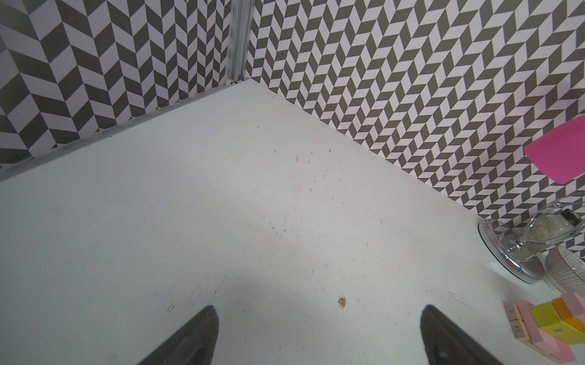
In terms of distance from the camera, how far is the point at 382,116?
1.617 ft

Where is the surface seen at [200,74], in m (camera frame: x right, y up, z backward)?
(-0.244, 0.248, -0.432)

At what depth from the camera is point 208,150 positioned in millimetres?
296

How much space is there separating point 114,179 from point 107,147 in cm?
4.9

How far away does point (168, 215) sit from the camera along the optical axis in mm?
216

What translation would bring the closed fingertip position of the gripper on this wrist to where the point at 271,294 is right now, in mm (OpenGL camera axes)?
(-45, -40, -115)

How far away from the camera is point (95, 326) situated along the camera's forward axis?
147 millimetres

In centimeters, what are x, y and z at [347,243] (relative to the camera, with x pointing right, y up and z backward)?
(4.5, -5.8, -29.4)

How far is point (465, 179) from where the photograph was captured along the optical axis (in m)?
0.53

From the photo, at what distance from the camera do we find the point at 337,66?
45.5 centimetres

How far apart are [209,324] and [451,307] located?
0.34 metres

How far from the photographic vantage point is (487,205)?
1.843ft

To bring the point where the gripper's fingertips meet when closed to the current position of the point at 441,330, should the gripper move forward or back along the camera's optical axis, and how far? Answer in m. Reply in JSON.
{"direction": "back", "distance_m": 0.018}

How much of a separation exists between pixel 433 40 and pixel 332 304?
1.560 feet

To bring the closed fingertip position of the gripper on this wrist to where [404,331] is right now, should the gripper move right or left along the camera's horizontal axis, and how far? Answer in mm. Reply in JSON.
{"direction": "right", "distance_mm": 105}

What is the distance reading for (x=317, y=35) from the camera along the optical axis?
1.420ft

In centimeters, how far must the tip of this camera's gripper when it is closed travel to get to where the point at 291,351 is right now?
12.2

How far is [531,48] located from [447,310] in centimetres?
45.9

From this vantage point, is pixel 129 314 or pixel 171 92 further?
pixel 171 92

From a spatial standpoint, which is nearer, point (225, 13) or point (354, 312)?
point (354, 312)

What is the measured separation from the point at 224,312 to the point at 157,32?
0.39 metres

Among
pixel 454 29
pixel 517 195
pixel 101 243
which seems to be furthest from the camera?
pixel 517 195

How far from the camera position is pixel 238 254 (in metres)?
0.22

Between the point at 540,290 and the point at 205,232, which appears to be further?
the point at 540,290

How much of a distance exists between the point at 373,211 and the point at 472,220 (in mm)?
329

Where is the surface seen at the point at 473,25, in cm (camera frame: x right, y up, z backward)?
(28.0, 29.7, -37.0)

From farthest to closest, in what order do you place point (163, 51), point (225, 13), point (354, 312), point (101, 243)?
point (225, 13), point (163, 51), point (354, 312), point (101, 243)
